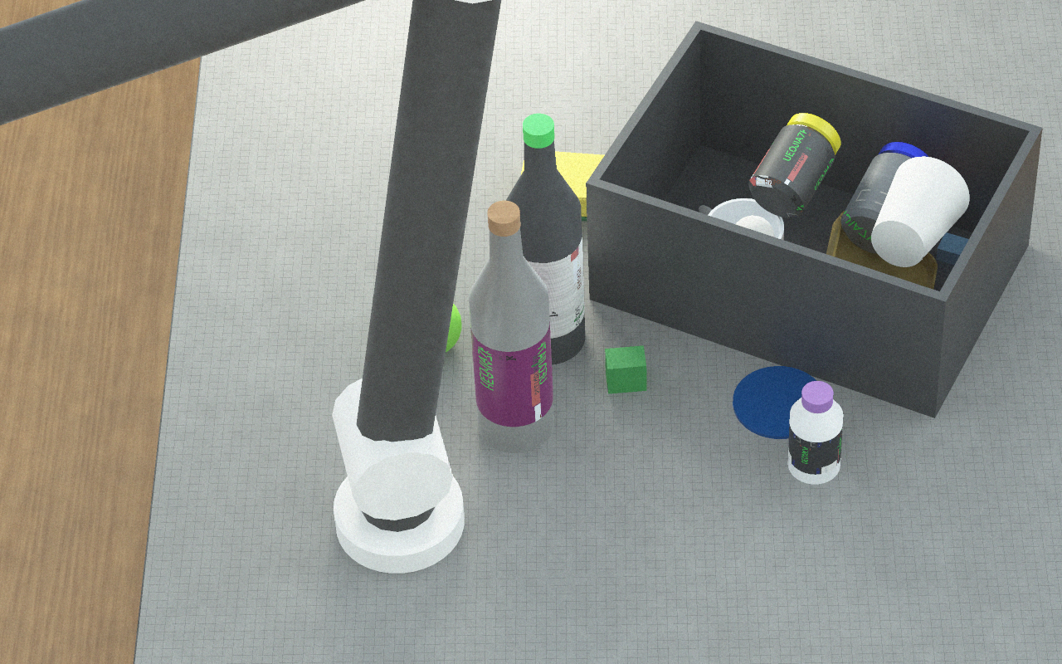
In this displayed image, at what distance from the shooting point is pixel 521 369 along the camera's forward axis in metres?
3.027

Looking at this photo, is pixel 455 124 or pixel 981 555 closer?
pixel 455 124

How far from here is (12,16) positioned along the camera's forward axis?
15.085ft

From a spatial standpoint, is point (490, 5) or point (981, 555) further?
point (981, 555)

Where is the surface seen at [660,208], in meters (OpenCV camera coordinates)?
(0.126, -0.121, 3.101)

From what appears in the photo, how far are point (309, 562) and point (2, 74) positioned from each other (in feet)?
2.331

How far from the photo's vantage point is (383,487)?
2934mm

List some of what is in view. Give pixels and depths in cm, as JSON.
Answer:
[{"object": "bottle", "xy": [511, 341], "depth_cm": 299.5}]

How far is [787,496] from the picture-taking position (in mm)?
3068

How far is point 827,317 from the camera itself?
309.7cm

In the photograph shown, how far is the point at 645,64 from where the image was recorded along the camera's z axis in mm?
3485

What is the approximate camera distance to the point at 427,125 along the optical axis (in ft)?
8.659

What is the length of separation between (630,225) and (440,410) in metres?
0.264

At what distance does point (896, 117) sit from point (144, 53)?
38.91 inches

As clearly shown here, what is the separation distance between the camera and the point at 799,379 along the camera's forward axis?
10.377 feet

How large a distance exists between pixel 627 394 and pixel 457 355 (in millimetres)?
181

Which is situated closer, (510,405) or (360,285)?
(510,405)

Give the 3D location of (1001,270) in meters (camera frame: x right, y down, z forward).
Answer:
(0.474, -0.062, 3.192)
